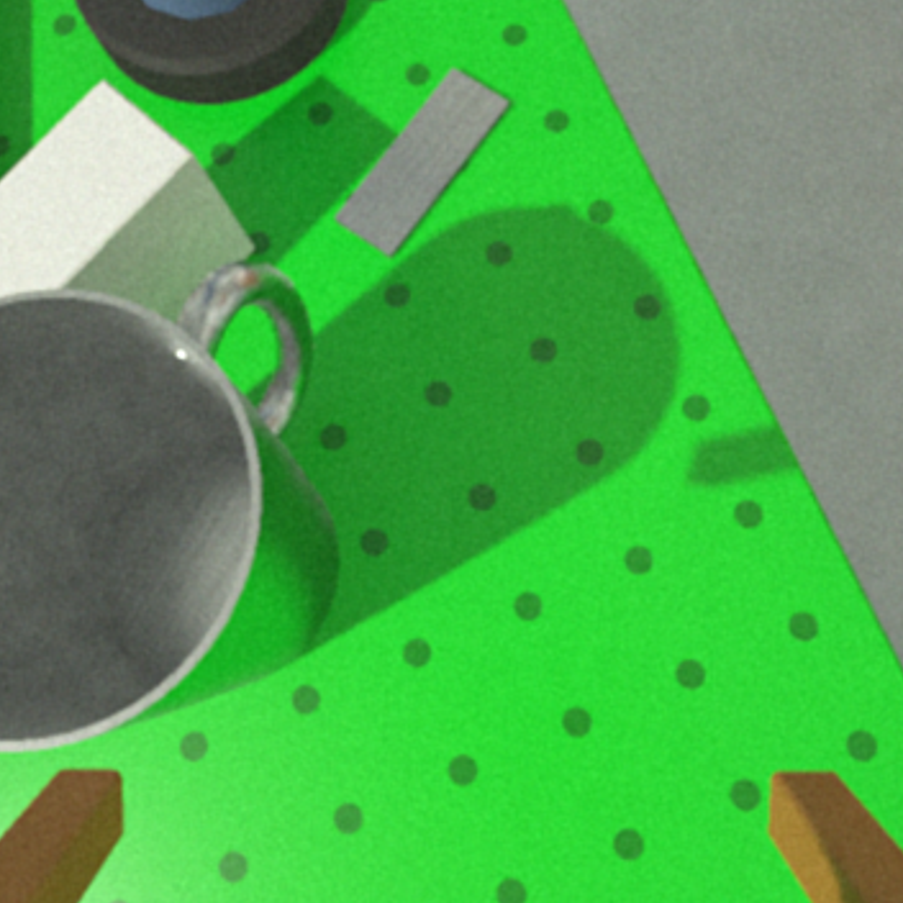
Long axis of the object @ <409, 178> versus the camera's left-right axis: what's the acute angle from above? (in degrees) 54
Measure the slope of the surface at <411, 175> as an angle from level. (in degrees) 0
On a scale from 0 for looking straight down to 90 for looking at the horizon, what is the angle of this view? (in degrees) 13
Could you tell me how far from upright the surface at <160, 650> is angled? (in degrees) 89
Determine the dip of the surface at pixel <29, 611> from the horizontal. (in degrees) 86
